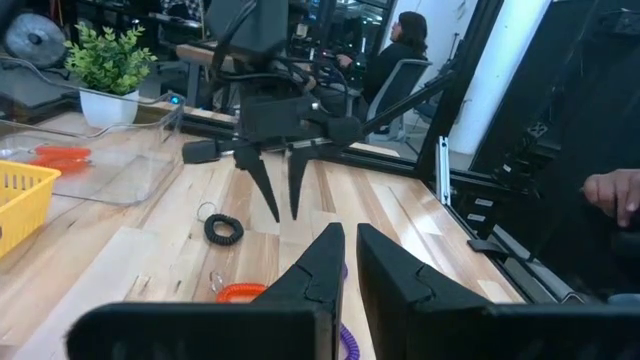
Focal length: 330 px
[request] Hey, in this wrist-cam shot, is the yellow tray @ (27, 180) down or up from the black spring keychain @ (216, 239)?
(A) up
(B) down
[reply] A
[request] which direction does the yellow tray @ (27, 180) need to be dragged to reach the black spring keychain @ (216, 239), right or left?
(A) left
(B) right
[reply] B
